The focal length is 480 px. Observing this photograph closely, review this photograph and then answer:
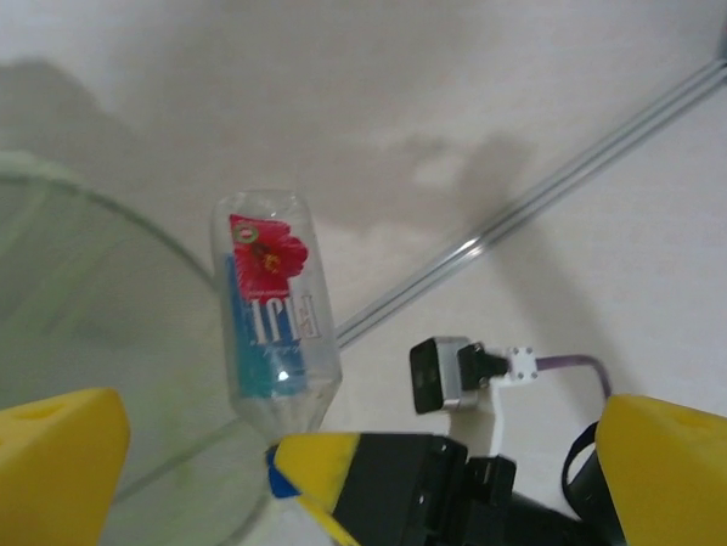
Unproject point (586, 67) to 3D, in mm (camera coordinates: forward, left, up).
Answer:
(625, -295, 272)

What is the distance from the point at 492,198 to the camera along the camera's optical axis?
80.0 cm

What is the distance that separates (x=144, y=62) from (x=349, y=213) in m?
0.337

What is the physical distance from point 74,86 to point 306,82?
0.208 meters

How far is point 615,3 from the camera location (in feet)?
1.805

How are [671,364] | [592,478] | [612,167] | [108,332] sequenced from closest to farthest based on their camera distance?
[592,478] < [108,332] < [671,364] < [612,167]

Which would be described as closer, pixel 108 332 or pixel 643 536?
pixel 643 536

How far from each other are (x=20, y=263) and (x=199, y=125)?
0.228 metres

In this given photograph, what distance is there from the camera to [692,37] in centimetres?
66.4

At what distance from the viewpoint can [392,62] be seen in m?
0.497

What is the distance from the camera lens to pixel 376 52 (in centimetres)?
48.0

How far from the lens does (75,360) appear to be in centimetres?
39.6

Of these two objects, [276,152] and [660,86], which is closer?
[276,152]

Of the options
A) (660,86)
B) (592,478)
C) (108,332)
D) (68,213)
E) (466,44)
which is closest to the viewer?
(592,478)

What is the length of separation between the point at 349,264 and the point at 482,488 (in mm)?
590

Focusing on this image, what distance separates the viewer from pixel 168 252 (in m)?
0.377

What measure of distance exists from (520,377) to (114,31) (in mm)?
398

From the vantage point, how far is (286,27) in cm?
42.4

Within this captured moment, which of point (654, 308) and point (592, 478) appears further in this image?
point (654, 308)

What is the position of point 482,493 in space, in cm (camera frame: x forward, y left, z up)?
(21.0, -5.2, -9.7)

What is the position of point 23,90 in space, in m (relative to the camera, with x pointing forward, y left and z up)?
(0.383, 0.280, 0.150)

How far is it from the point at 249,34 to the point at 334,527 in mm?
394

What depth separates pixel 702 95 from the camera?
29.63 inches
